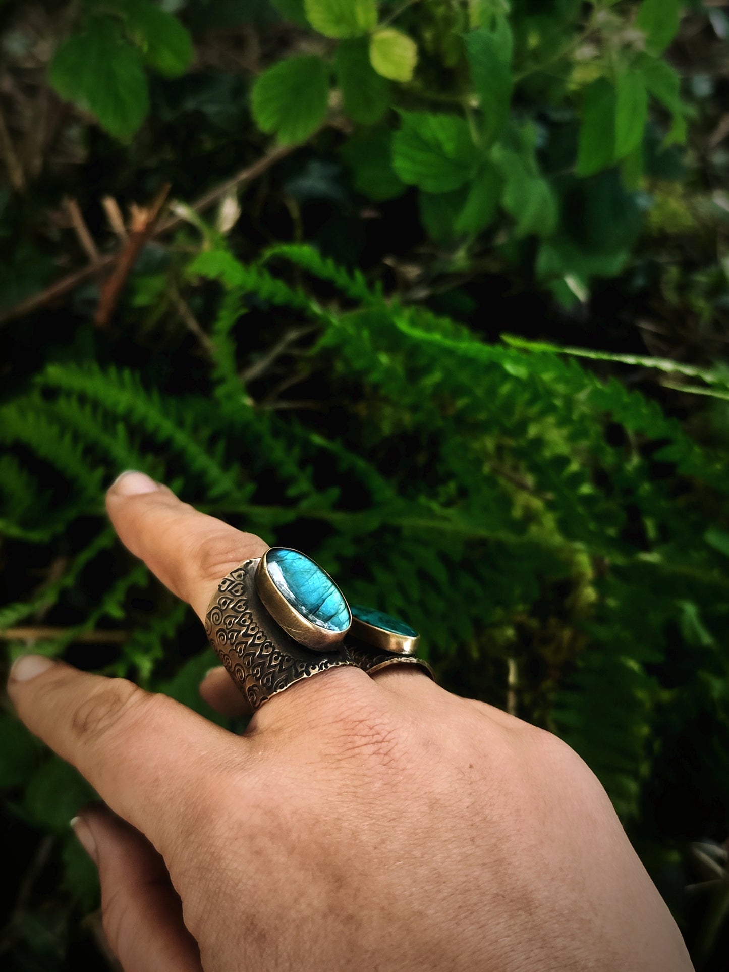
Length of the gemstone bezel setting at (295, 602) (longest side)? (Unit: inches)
0.8 inches
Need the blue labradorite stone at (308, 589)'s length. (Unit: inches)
0.8 inches
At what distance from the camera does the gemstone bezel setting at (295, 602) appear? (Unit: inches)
5.3 inches
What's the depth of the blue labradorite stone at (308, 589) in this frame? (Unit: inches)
5.4 inches
